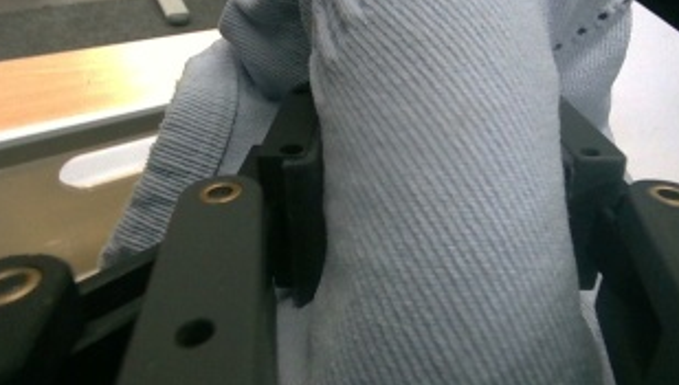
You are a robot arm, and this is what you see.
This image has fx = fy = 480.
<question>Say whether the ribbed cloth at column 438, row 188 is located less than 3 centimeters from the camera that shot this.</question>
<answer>no</answer>
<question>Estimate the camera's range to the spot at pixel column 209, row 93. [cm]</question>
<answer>Its depth is about 12.0 centimeters.</answer>
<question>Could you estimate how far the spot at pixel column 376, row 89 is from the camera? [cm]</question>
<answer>I'd say 7.6 centimeters.</answer>
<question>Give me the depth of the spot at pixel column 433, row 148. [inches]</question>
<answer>2.8 inches.</answer>
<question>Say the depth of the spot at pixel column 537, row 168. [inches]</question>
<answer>The spot at pixel column 537, row 168 sits about 2.9 inches away.</answer>
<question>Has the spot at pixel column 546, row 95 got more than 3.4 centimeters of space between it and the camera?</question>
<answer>yes</answer>
